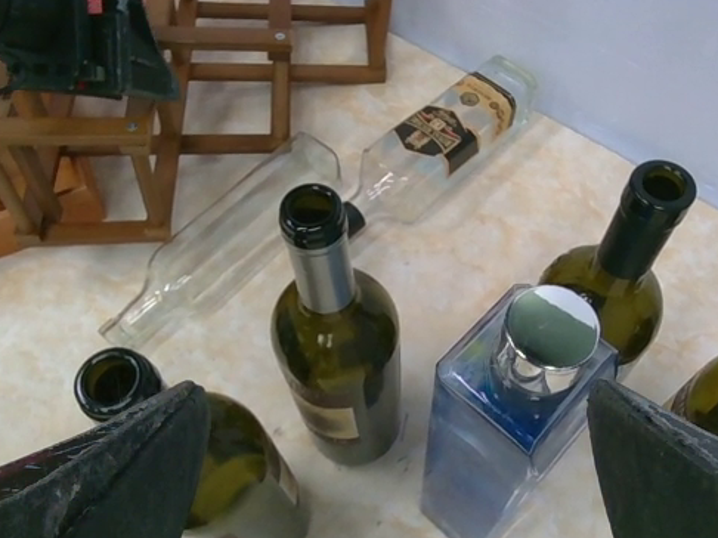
how much to nudge the hand left or right for the rack seen at 12,124
A: 27.8 cm to the left B: 27.8 cm to the right
=> A
If we only count the gripper's forward direction, how far is the rack seen at 12,124 from the fingertips?
A: 104.5 cm B: 30.5 cm C: 56.4 cm
=> B
The wine bottle seen at 604,272 right of the gripper?
A: Yes B: No
=> A
What forward distance along the approach axis separates the fingertips from the wine bottle seen at 604,272?
A: 7.5 cm B: 14.5 cm C: 3.9 cm
=> B
